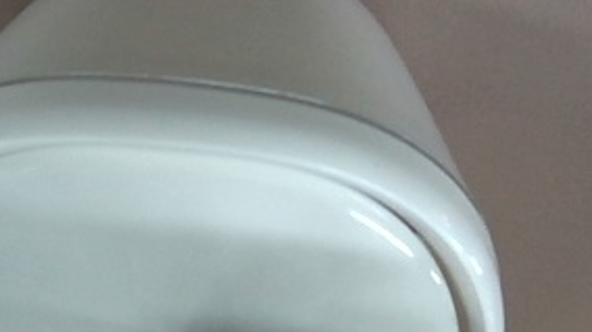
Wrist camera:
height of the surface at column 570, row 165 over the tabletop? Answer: 0.0 cm
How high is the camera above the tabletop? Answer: 25.3 cm
